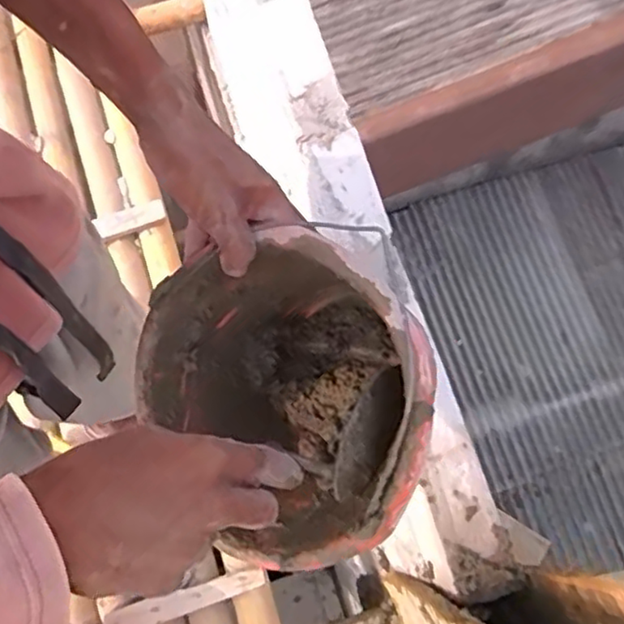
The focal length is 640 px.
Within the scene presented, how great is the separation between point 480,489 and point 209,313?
0.391m

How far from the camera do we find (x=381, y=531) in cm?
42.6

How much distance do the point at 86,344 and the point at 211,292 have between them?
159 millimetres

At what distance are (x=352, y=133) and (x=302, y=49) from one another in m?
0.138

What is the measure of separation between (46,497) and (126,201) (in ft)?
3.674

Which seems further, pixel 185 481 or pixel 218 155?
pixel 218 155

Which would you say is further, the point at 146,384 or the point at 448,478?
the point at 448,478

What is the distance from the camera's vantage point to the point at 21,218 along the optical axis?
0.468 m

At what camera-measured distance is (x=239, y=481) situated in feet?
1.218

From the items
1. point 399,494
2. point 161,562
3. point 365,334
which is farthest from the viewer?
point 365,334

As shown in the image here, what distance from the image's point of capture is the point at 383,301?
1.366 feet

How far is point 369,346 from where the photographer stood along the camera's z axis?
0.588m

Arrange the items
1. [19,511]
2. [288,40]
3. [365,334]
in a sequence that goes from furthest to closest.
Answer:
[288,40]
[365,334]
[19,511]

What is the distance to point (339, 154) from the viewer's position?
807mm

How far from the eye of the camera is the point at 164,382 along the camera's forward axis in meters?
0.536

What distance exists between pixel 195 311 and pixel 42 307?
118 mm

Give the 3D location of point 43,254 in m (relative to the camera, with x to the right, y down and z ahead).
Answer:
(-0.209, -0.045, 0.501)

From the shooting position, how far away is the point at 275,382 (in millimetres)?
608

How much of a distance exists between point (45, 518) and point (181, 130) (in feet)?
0.794

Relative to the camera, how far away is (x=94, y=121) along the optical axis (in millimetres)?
1390

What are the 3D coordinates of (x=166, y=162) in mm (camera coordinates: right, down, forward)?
(-95, -98, 421)

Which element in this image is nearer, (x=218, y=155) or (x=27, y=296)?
(x=218, y=155)

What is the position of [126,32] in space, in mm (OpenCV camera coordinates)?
(-113, -170, 391)
